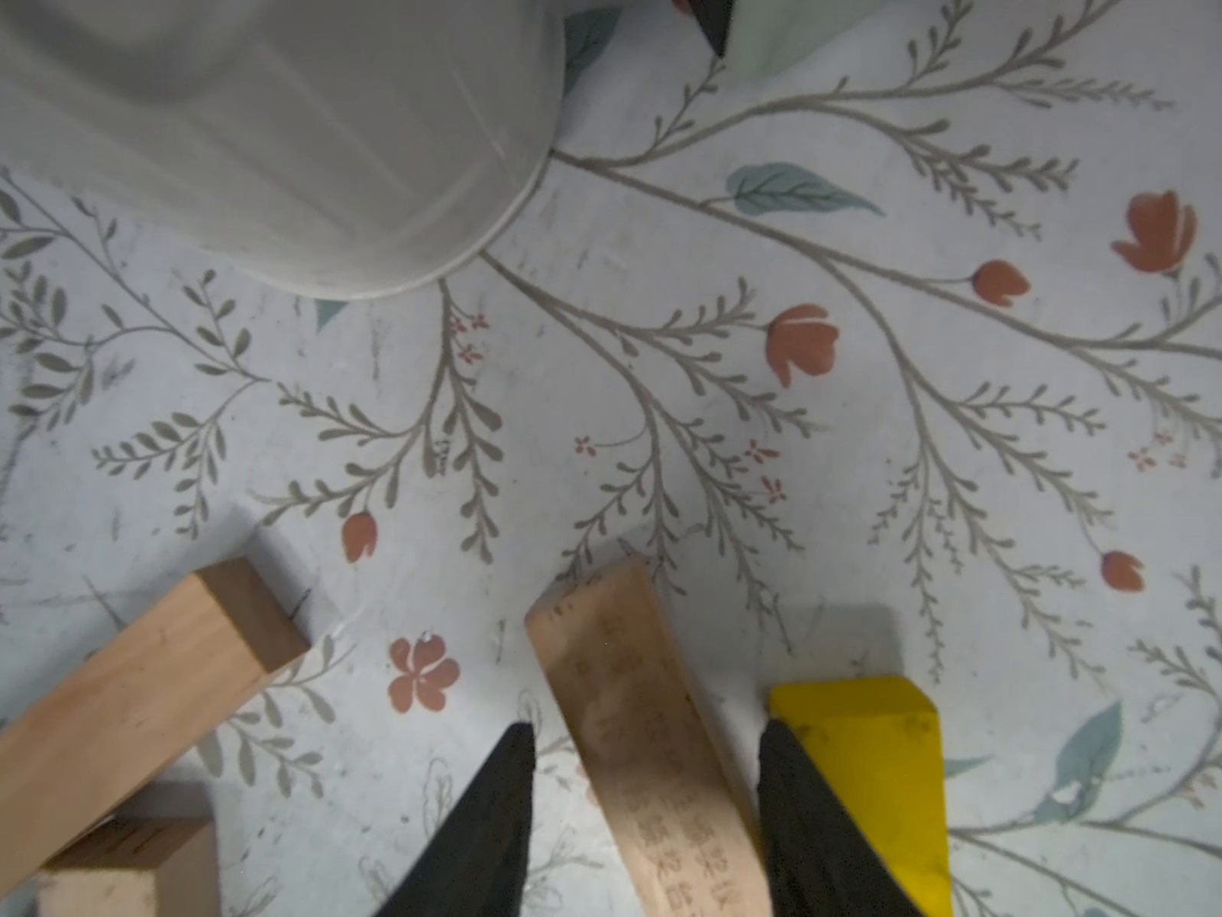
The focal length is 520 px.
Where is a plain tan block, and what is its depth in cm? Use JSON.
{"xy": [196, 657], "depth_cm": 10.0}
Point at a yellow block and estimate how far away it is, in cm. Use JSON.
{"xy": [864, 724], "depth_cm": 9.4}
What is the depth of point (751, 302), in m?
0.106
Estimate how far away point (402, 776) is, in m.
0.112
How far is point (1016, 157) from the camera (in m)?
0.103
